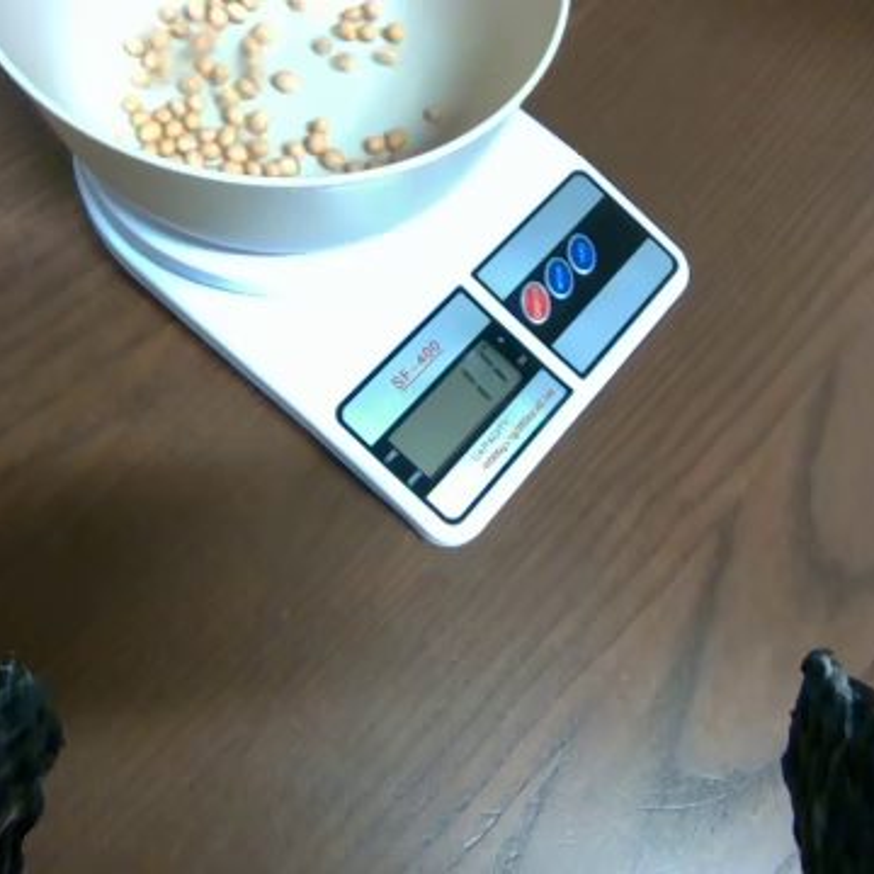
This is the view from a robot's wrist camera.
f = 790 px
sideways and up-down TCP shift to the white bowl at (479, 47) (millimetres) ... right by 17 / up by 74
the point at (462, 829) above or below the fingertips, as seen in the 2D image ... below
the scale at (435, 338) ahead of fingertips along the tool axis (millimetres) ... 190
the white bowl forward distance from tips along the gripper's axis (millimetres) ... 222
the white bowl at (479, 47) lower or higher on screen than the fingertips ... higher
